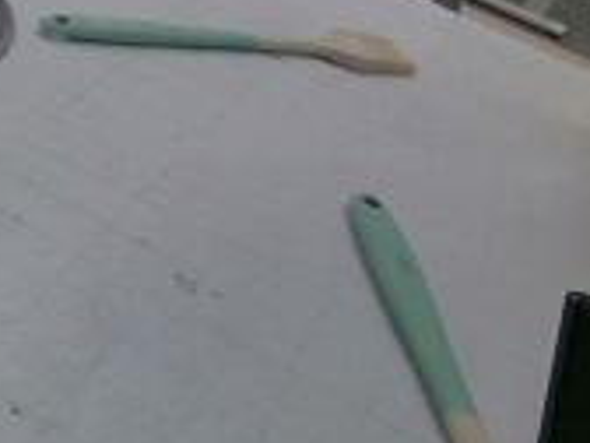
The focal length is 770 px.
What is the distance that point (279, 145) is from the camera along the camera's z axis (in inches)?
12.90

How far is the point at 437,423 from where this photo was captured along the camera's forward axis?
233mm

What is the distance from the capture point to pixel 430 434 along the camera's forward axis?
0.749ft

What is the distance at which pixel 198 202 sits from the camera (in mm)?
274

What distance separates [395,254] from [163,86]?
0.13 m

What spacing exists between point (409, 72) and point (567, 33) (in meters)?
2.91

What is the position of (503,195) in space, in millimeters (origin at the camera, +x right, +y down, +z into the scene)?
(90, -11, 369)

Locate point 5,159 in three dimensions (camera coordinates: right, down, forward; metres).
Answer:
(-0.098, -0.022, 0.249)

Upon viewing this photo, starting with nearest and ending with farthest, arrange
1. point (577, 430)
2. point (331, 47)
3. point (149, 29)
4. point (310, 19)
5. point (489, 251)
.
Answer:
point (577, 430) < point (489, 251) < point (149, 29) < point (331, 47) < point (310, 19)

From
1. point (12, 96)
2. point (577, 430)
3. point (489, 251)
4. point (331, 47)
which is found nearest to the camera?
point (577, 430)

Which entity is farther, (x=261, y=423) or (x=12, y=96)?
(x=12, y=96)

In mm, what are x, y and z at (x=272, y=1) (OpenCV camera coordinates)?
(-16, -125, 455)

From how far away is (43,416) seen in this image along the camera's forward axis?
177 mm

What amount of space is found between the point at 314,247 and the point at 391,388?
0.06 meters

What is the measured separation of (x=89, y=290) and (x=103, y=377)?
0.03m

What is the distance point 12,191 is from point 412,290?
0.14 metres

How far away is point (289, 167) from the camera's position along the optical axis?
317mm

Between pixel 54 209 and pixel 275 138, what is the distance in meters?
0.12

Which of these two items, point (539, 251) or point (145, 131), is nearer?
point (145, 131)

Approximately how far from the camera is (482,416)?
0.24 m

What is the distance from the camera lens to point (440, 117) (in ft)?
1.35

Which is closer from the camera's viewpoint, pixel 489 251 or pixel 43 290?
pixel 43 290

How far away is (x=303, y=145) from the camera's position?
1.102ft
